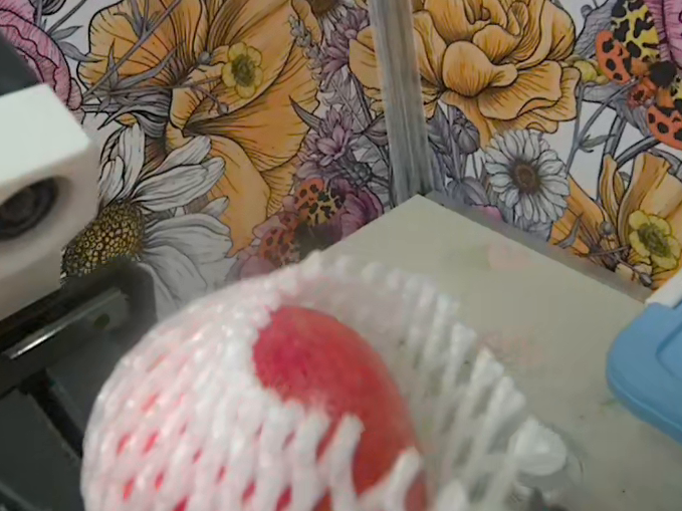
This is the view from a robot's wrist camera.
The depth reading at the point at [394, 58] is 912 mm.
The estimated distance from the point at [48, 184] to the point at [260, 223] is 752 mm.
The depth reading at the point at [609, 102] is 714 mm.
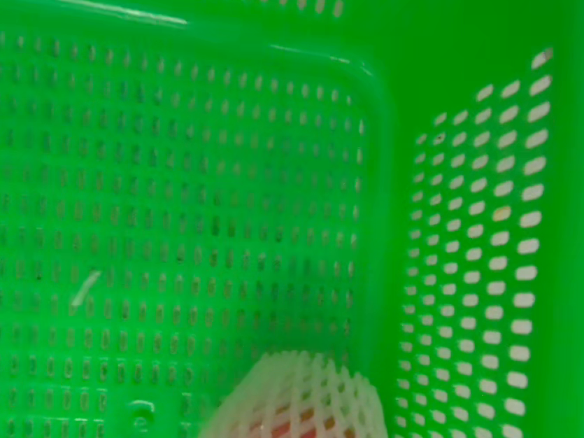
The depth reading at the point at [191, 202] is 206 mm.
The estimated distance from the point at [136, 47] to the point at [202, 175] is 54 mm.
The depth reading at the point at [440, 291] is 176 mm.
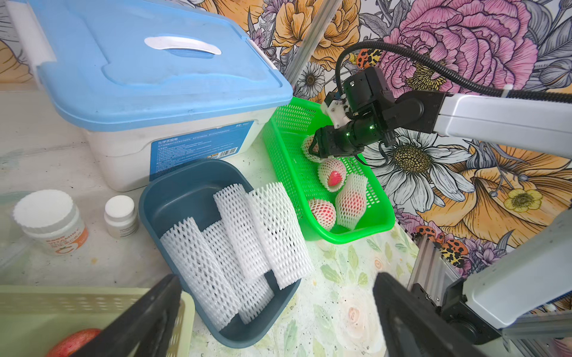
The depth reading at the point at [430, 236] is 659 mm.
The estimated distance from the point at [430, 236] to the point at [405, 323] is 750 mm.
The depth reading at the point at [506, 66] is 457 mm.
